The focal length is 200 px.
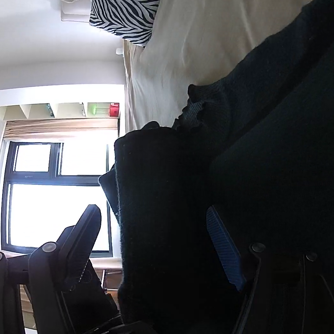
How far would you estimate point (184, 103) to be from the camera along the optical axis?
29.1 cm

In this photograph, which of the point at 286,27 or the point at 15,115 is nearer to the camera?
the point at 286,27

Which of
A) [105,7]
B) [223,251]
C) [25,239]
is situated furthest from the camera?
[25,239]

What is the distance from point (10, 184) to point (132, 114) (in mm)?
2689

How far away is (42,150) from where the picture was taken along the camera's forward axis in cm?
260.1

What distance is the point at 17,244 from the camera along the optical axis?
6.857 ft

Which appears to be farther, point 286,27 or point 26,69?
point 26,69

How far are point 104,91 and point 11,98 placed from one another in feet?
4.161

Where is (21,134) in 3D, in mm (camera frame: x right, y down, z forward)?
(-2150, -454, 2318)

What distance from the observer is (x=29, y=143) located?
2.551 meters

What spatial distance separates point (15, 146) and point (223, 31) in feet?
10.968

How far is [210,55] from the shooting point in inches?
8.06

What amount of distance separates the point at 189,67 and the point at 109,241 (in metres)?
2.582

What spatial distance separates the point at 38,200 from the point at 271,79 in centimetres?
302.2

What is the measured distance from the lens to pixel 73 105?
8.007 feet

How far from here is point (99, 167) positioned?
2.795 meters

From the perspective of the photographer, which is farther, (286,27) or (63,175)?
(63,175)

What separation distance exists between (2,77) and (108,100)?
59.37 inches

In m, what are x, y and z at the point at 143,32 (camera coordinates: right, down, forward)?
(-0.071, -0.456, 0.553)

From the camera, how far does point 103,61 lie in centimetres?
207.0

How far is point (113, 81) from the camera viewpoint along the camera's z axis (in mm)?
2050

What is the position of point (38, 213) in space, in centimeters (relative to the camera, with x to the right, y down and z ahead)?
(-181.3, 69.9, 233.5)

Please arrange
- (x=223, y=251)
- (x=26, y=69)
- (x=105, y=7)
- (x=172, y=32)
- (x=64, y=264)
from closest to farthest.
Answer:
(x=64, y=264) < (x=223, y=251) < (x=172, y=32) < (x=105, y=7) < (x=26, y=69)
